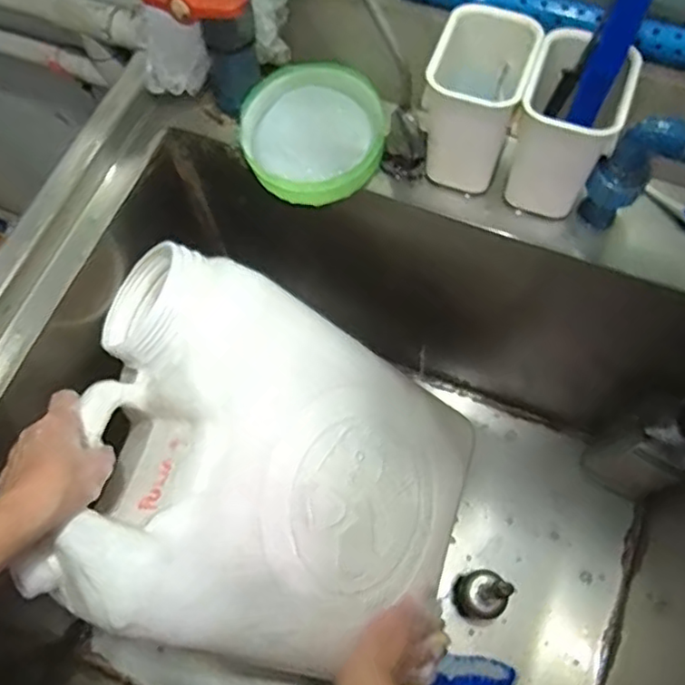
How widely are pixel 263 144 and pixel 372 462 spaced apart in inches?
12.20

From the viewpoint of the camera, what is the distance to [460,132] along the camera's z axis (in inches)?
20.72

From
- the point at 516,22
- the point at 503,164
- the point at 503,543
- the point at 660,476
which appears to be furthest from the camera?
the point at 503,543

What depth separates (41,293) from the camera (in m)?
0.536

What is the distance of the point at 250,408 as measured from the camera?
541mm

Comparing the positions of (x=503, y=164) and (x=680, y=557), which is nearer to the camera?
(x=503, y=164)

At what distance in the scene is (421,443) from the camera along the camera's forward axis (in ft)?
2.207

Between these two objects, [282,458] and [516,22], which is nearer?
[516,22]

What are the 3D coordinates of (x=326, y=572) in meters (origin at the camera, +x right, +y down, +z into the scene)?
(-0.015, 0.210, 0.571)

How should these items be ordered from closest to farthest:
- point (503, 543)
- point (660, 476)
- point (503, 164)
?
point (503, 164)
point (660, 476)
point (503, 543)

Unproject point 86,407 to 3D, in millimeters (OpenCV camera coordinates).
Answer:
(-210, 54, 525)

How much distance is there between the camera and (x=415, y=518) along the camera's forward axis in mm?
651

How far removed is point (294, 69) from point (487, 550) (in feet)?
1.961

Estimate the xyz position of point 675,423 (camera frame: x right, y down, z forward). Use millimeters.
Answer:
(335, 81, 631)

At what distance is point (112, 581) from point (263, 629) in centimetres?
14.0

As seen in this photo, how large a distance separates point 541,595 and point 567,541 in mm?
77

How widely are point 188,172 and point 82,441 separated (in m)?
0.294

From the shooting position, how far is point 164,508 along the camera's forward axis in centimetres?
49.8

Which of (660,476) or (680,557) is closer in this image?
(660,476)

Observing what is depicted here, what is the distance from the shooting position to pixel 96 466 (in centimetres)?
48.7

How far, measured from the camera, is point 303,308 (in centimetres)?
61.4

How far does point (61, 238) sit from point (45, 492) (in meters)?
0.219

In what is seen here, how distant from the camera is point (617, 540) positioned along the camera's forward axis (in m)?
0.789
